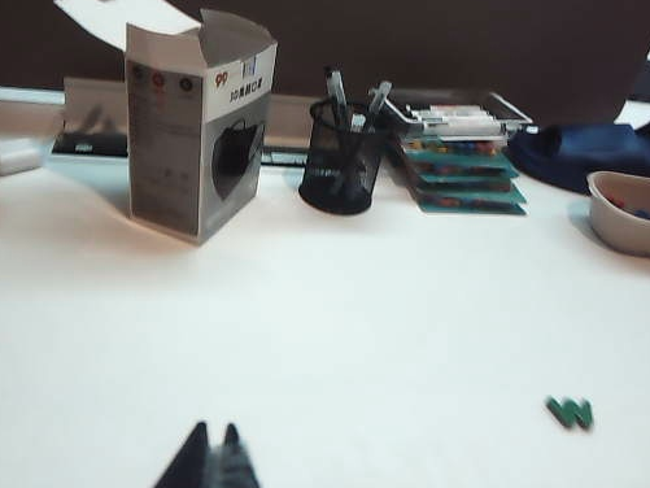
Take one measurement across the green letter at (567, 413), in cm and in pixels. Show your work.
Physical span ≈ 3.0 cm
Opposite edges: (551, 412), (592, 415)
Span in the image = √((592 - 551)² + (415 - 412)²) = 41 px
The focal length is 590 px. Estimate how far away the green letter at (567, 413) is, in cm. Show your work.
Distance = focal length · physical span / span in the image = 590 · 3.0 / 41 = 43.2 cm
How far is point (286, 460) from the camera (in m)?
0.369
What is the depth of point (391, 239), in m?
0.604
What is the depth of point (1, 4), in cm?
69.8
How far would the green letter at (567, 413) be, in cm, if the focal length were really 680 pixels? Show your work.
Distance = focal length · physical span / span in the image = 680 · 3.0 / 41 = 49.8 cm
